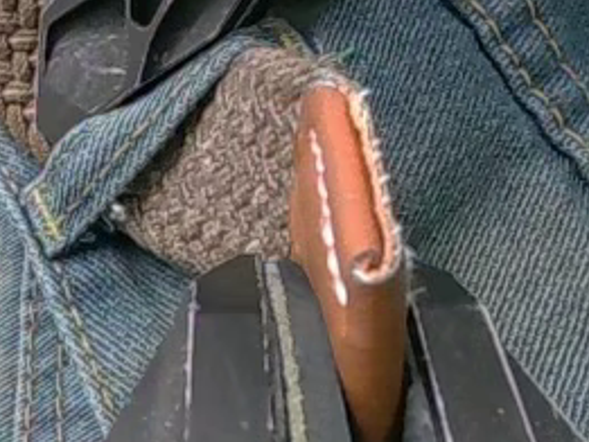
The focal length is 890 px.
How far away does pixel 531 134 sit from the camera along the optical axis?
0.440 feet

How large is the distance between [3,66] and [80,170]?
2.6cm

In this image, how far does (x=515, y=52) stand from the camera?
0.442 ft

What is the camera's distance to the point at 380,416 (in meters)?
0.07

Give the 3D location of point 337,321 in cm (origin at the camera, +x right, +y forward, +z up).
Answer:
(0.3, 6.8, -0.8)

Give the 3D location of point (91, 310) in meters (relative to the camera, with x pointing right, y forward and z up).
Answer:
(-0.028, 0.121, -0.012)

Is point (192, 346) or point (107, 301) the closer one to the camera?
point (192, 346)

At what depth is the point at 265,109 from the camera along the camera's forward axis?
0.11 m

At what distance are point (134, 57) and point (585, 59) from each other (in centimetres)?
6.7

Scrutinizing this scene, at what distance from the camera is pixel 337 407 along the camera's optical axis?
0.07 meters

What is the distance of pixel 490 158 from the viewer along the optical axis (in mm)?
131

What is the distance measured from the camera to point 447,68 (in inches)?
5.26

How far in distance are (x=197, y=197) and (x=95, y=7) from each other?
31mm

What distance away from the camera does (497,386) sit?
0.227 ft

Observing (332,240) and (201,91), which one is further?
(201,91)

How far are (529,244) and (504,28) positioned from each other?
33mm

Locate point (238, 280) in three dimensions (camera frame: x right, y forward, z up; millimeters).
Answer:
(-5, 78, -5)

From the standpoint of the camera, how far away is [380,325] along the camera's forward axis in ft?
0.22

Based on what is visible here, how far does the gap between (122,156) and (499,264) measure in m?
0.05
